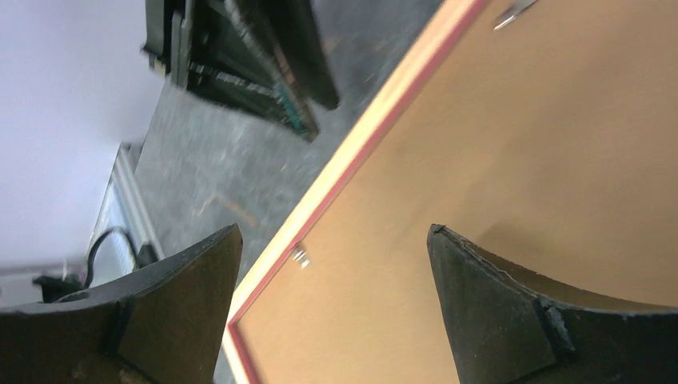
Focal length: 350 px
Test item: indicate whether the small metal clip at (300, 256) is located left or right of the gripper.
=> Left
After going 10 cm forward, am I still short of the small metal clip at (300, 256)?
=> No
